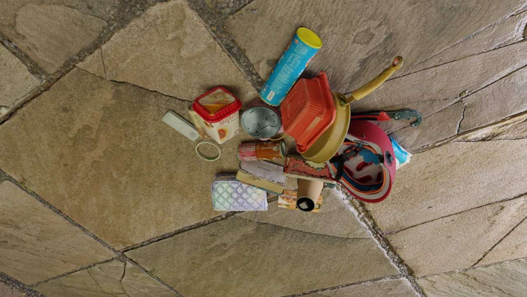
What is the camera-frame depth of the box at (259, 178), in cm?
124.9
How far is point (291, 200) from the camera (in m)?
1.349
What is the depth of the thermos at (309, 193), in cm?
124.3
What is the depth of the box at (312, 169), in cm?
118.5
